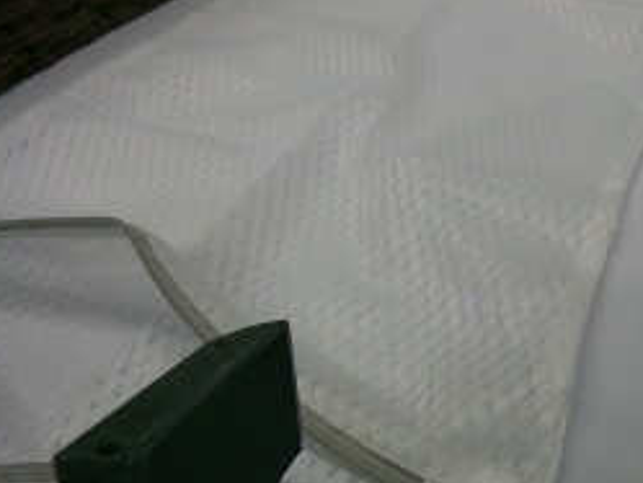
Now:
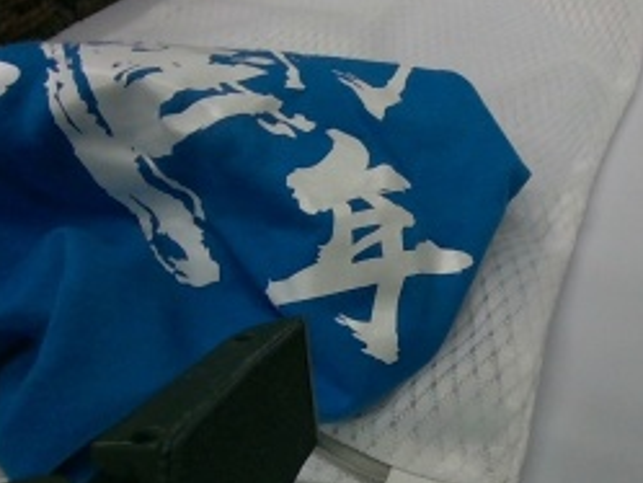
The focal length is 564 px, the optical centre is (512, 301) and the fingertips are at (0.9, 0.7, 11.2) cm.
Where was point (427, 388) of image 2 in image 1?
[461, 404]
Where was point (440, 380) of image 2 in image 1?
[474, 397]
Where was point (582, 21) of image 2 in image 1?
[610, 40]
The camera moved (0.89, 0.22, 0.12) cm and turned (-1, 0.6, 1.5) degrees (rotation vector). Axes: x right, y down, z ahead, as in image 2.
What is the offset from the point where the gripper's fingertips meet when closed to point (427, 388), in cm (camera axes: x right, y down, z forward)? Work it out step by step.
Match in image 1: (461, 404)
Lens distortion: small
With the camera's turn undone = (461, 404) rotated by (1, -0.6, -1.5) degrees = (458, 395)
Parallax in x = 458 - 427 = 31 px
Pixels from centre = 458 - 512 = -54 px
Depth = (focal length × move right - pixels from centre × move ahead) / parallax = (564 × 0.89 - (-54) × 0.12) / 31 = (501.96 - (-6.48)) / 31 = 508.44 / 31 = 16.4 cm
Right of the camera = (x - centre x) × depth / focal length = (427 - 512) × 16.4 / 564 = -2.5 cm
Down from the camera = (y - centre y) × depth / focal length = (388 - 301) × 16.4 / 564 = 2.5 cm
From the fingertips = (right, down, depth) - fingertips = (-2.5, 2.5, 16.4) - (0.9, 0.7, 11.2) = (-3.4, 1.8, 5.2) cm
If I closed now, would that point be between the fingertips? no
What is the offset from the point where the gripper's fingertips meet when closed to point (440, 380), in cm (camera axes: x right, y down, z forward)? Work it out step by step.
Match in image 1: (474, 397)
Lens distortion: small
With the camera's turn undone = (474, 397) rotated by (1, -0.6, -1.5) degrees = (471, 388)
Parallax in x = 471 - 440 = 31 px
Pixels from centre = 471 - 512 = -41 px
Depth = (focal length × move right - pixels from centre × move ahead) / parallax = (564 × 0.89 - (-41) × 0.12) / 31 = (501.96 - (-4.92)) / 31 = 506.88 / 31 = 16.4 cm
Right of the camera = (x - centre x) × depth / focal length = (440 - 512) × 16.4 / 564 = -2.1 cm
Down from the camera = (y - centre y) × depth / focal length = (380 - 301) × 16.4 / 564 = 2.3 cm
From the fingertips = (right, down, depth) - fingertips = (-2.1, 2.3, 16.4) - (0.9, 0.7, 11.2) = (-3.0, 1.6, 5.2) cm
If I closed now, would that point be between the fingertips? no
